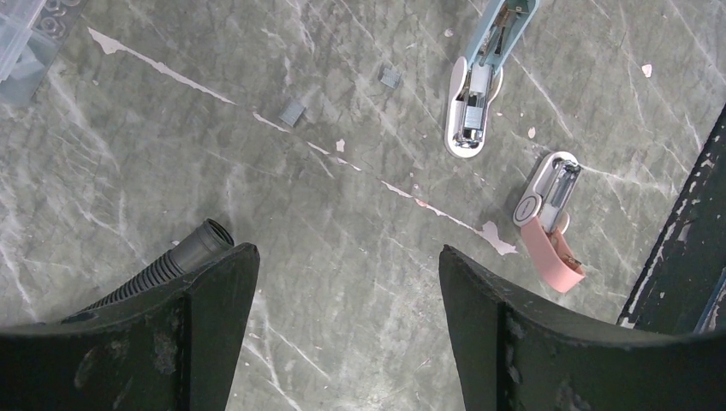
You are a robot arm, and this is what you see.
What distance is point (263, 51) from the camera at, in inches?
9.8 inches

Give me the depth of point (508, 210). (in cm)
27.4 centimeters

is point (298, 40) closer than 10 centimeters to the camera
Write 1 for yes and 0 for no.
0

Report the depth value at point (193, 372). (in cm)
9.3 centimeters

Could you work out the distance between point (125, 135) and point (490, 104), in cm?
25.1 centimeters

